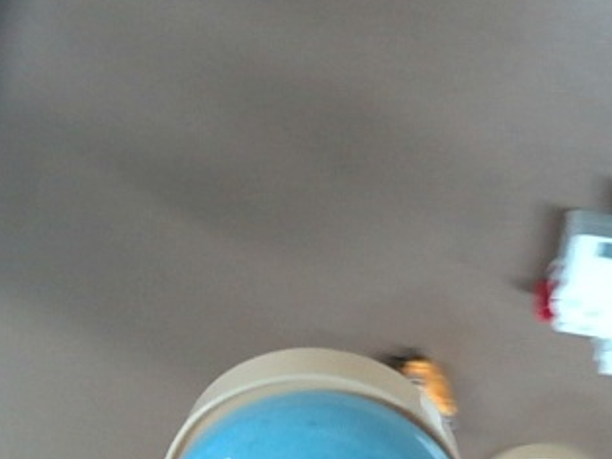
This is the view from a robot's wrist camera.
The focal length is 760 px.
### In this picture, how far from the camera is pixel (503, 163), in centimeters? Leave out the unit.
33.1

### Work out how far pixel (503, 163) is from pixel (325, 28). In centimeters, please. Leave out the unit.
9.9

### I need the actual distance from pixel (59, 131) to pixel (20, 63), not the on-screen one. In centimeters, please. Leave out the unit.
3.7

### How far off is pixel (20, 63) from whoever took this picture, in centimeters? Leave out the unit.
37.7

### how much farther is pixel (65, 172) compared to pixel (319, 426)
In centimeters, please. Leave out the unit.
26.7

